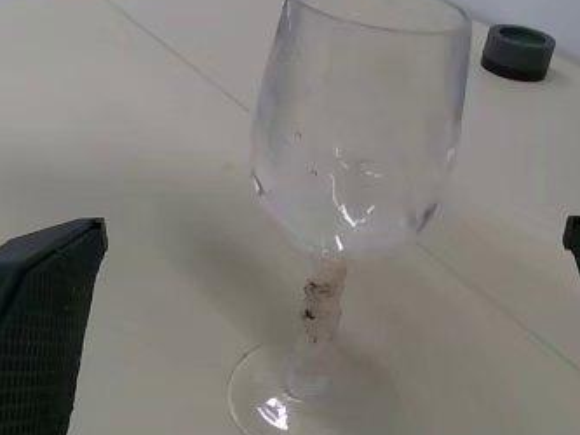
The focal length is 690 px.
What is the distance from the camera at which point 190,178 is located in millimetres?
410

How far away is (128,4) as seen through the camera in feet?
2.155

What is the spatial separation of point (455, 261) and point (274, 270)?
0.341 feet

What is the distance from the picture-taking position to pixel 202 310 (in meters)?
0.322

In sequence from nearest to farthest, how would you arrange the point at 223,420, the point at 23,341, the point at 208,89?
the point at 23,341
the point at 223,420
the point at 208,89

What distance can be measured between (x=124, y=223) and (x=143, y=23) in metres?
0.314

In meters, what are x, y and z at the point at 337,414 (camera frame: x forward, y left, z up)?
(0.285, -0.019, -0.081)

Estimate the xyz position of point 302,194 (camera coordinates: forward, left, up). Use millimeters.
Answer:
(205, -4, 7)

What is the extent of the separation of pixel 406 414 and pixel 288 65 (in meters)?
0.167

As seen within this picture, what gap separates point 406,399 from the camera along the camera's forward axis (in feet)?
0.979

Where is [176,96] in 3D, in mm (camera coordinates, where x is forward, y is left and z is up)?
(501, 84, 90)

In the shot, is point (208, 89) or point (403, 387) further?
point (208, 89)

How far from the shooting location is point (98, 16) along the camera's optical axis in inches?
24.42

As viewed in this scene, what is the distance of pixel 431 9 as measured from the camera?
18.8 cm

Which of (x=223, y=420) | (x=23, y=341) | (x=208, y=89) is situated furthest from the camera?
(x=208, y=89)

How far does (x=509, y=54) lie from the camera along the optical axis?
0.584 m

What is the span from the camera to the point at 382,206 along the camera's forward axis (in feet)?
0.669

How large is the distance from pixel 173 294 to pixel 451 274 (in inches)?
5.89

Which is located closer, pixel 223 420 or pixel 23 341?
pixel 23 341

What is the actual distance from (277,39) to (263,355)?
15.7 cm

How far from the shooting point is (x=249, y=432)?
0.884 feet

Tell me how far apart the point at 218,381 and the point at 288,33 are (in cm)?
16.0
